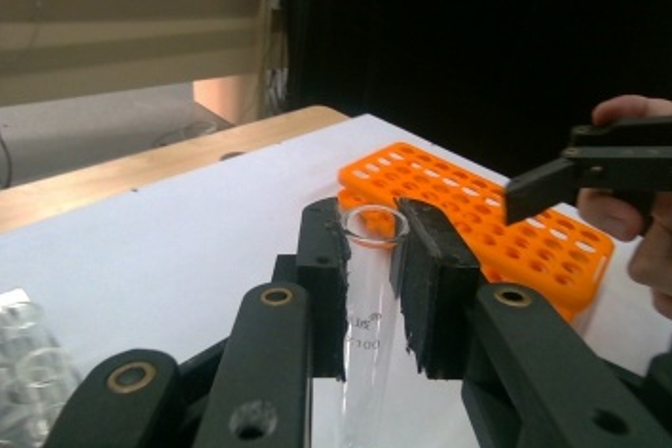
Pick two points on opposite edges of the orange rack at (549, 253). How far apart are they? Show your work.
Actual span ~ 24.1 cm
Edge pixels: (357, 162), (599, 284)
Span in pixels = sqrt((599 - 357)**2 + (284 - 162)**2) = 271 px
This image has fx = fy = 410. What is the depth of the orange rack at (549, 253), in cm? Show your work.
Distance from the camera = focal length * actual span / span in pixels = 410 * 24.1 / 271 = 36.5 cm
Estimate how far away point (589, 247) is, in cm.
36.5
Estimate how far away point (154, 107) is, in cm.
214.3
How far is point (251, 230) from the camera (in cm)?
39.5
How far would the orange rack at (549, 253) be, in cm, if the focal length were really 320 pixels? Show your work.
Distance from the camera = focal length * actual span / span in pixels = 320 * 24.1 / 271 = 28.5 cm
